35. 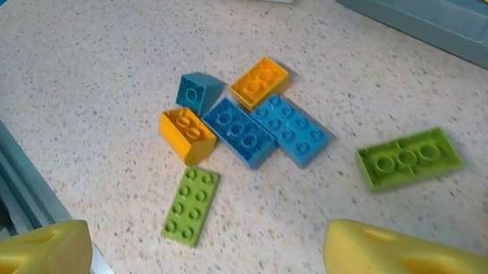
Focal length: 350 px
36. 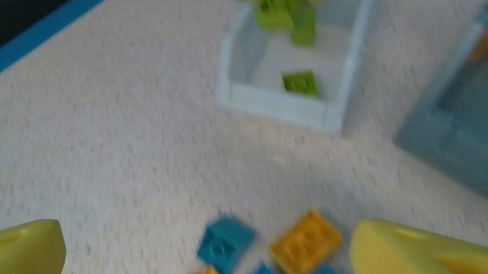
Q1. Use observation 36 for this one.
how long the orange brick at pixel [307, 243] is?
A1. I make the orange brick at pixel [307, 243] about 2 in.

